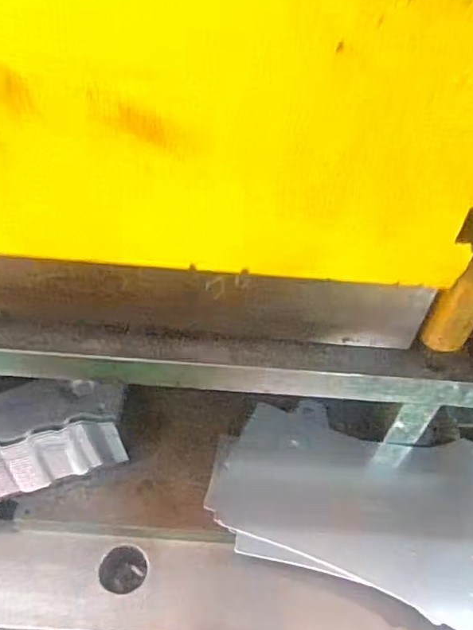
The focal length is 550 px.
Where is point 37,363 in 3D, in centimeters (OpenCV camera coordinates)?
(-19.6, 5.1, 54.8)

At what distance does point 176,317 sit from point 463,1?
0.400m

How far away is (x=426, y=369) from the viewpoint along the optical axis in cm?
53.4

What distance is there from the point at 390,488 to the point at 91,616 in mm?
354

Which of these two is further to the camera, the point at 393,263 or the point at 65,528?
the point at 65,528

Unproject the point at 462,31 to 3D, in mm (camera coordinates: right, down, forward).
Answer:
(55, -67, 146)

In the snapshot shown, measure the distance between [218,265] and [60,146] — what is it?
0.066m

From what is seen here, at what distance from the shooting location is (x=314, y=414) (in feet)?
2.108

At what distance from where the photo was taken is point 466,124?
0.163m

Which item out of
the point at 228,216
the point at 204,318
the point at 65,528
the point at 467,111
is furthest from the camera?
the point at 65,528

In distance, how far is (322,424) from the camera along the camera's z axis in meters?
0.630

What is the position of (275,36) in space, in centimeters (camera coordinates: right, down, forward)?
(1.0, -6.8, 15.2)

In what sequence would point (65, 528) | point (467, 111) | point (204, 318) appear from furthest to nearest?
point (65, 528)
point (204, 318)
point (467, 111)

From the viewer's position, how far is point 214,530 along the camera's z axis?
59.2 centimetres

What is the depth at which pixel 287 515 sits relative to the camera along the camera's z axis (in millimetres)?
558

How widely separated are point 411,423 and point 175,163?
0.477 m

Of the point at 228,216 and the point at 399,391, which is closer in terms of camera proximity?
the point at 228,216

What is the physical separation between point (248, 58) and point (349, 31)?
0.026m

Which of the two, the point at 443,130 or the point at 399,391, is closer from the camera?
the point at 443,130

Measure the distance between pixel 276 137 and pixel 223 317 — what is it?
13.59 inches

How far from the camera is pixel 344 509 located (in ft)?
1.812

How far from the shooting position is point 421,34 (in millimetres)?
148

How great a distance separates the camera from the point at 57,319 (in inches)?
20.57
